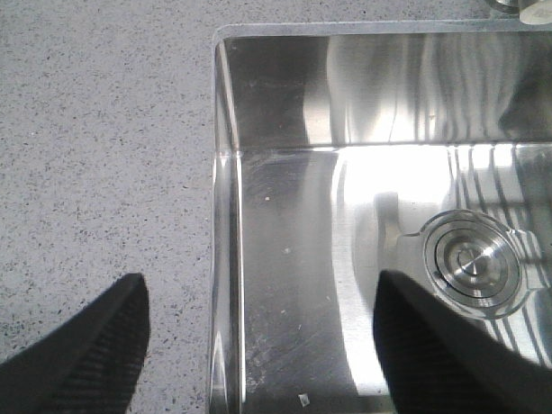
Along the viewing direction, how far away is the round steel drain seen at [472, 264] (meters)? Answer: 0.544 m, roughly.
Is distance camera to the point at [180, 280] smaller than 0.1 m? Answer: No
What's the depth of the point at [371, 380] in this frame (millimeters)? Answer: It's 479 mm away.
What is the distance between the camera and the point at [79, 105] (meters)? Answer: That's 0.366 m.
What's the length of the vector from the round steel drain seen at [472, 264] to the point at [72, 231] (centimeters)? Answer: 44.5 cm or so.
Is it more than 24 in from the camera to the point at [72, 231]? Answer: No
